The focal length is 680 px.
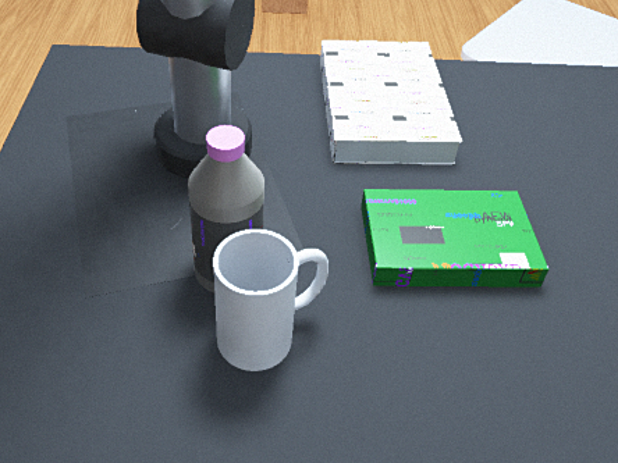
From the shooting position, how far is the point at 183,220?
0.685m

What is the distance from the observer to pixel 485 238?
2.167 ft

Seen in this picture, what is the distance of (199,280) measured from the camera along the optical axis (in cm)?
62.9

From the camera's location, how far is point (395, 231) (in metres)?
0.658

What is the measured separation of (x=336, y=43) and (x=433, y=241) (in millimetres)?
344

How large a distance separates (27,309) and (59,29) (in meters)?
2.040

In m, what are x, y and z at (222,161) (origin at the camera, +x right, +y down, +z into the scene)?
(-0.069, -0.055, 0.531)

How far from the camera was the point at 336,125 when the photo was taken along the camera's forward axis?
75.2cm

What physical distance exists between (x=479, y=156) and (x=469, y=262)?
0.193 meters

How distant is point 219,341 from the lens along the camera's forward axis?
1.890 ft

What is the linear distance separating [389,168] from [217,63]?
239 millimetres

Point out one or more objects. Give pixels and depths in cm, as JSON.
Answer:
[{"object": "box", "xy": [450, 239], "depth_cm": 65.6}, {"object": "mug", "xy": [266, 313], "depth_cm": 51.9}, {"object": "bottle", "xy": [223, 198], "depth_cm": 54.1}, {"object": "book", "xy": [386, 104], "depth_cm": 78.5}]

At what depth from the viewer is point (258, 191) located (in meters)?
0.556

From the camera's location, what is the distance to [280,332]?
0.550 metres

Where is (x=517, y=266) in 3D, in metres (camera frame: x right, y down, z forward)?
(0.192, 0.031, 0.639)
